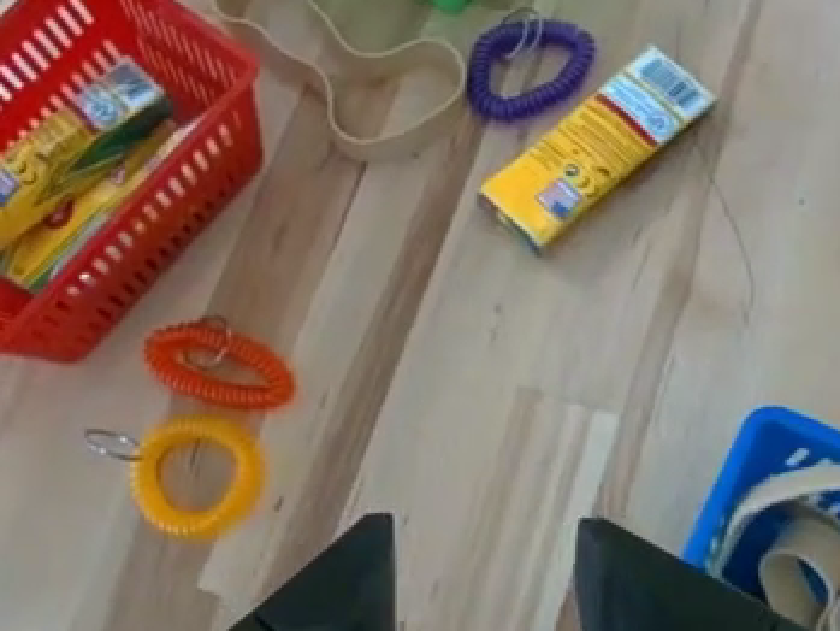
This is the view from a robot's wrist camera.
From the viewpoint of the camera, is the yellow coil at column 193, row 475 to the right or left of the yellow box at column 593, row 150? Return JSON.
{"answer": "left"}

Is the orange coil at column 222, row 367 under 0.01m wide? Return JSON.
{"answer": false}

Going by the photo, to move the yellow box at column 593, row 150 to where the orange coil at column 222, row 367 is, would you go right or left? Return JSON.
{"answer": "left"}

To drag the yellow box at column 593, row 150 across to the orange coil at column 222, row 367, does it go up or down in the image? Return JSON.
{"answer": "down"}

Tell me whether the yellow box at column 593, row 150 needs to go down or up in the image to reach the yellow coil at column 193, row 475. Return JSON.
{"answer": "down"}

